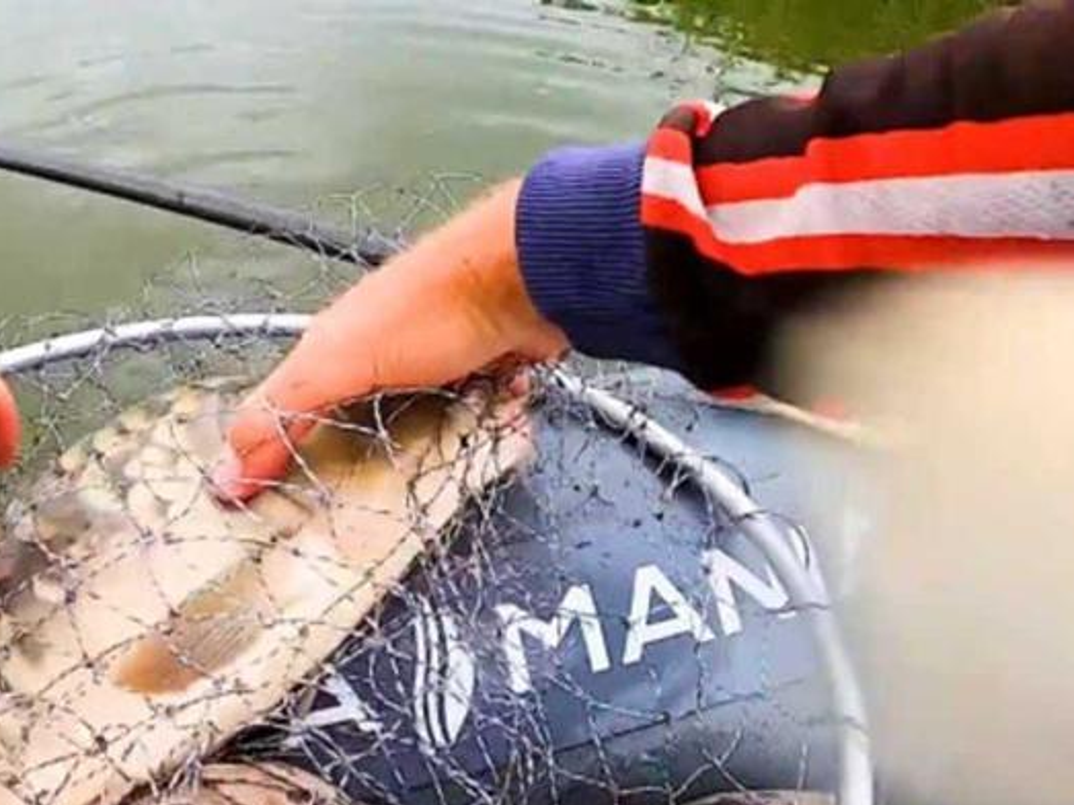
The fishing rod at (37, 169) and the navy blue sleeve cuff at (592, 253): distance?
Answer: ~4.0 feet.
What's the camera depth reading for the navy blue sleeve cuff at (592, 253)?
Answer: ~3.4 feet.
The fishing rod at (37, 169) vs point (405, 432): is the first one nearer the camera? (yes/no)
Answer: No.
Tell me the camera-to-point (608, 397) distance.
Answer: ~4.3 feet.
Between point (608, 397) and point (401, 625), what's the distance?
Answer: ~0.6 feet.
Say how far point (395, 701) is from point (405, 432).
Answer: ~0.4 feet.
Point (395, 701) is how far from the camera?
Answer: ~4.0 feet.
